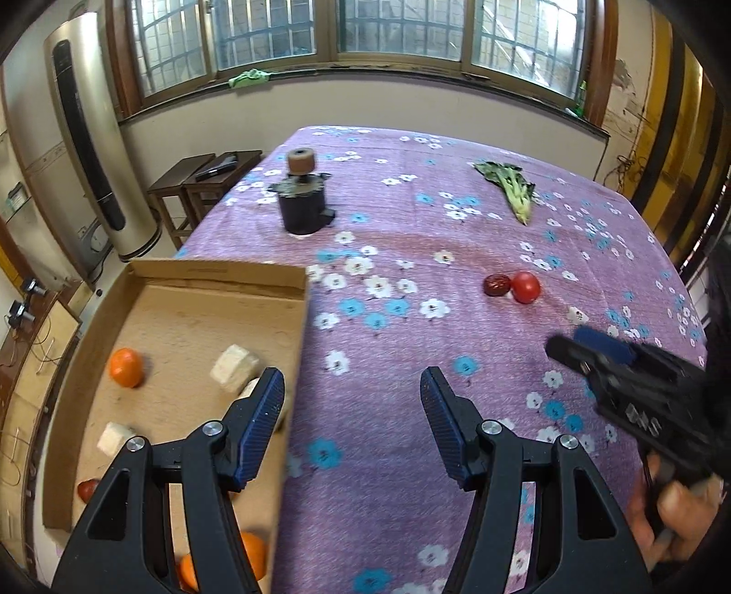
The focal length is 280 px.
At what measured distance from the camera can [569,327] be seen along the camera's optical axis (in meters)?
0.227

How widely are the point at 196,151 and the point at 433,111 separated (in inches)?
49.91

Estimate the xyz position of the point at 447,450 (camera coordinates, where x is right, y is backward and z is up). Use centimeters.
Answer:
(3.0, -7.6, -4.7)

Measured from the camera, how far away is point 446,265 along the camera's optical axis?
0.282 m

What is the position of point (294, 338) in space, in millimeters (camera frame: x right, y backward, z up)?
(-47, -231, -32)

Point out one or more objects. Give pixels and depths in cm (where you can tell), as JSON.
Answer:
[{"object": "cardboard box", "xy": [229, 273], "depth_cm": 23.9}, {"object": "brown knob", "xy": [301, 161], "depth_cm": 27.3}, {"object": "tall air conditioner", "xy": [87, 137]}, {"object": "dark red fruit", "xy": [88, 489]}]

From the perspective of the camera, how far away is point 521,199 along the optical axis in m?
0.346

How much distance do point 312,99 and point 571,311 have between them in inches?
49.97

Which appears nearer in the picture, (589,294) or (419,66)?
(589,294)

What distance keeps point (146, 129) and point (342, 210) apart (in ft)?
5.725

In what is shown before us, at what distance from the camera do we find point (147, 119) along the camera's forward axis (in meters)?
1.090

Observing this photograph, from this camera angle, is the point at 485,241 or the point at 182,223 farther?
the point at 182,223

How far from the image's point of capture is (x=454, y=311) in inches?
9.75

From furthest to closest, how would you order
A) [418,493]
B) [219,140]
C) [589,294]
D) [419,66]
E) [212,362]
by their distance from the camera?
[219,140] → [419,66] → [589,294] → [212,362] → [418,493]

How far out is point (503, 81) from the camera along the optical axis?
83.3 cm

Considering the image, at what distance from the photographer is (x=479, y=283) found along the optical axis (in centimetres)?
26.7

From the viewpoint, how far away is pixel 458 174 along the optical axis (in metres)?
0.424

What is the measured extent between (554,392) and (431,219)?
0.244 m
